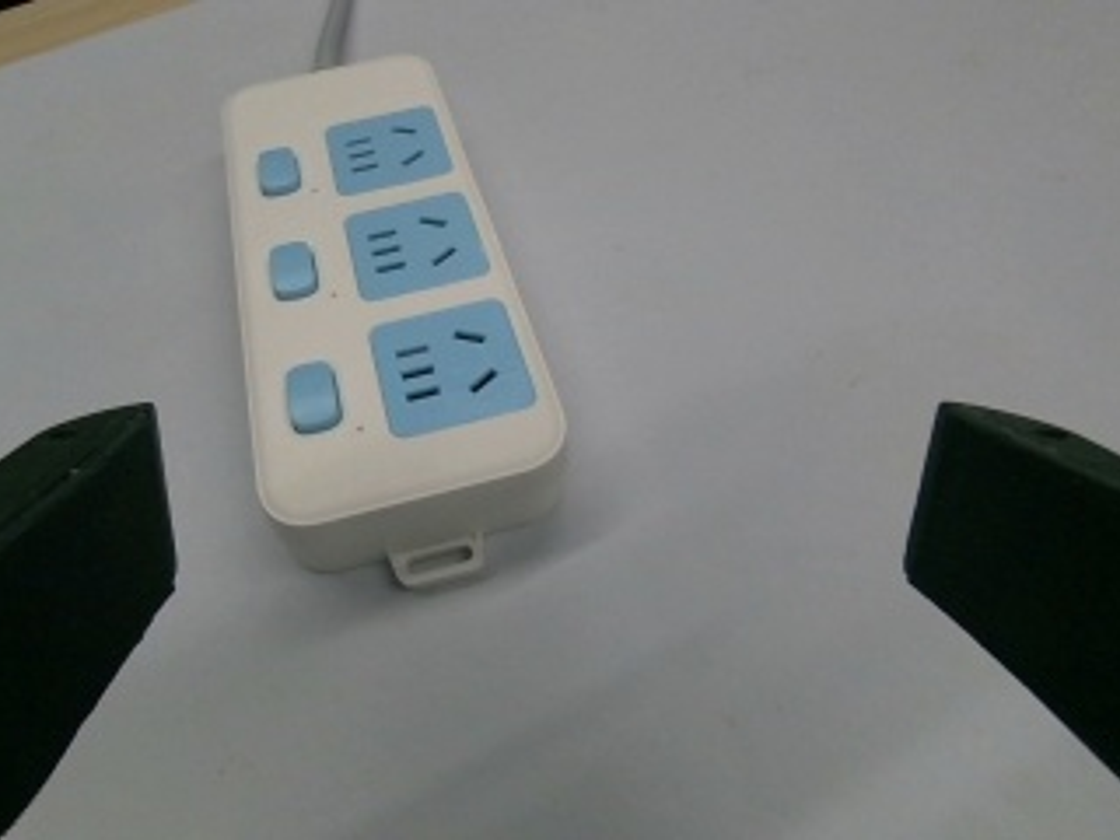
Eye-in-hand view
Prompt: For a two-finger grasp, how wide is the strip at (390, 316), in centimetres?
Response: Roughly 6.9 cm

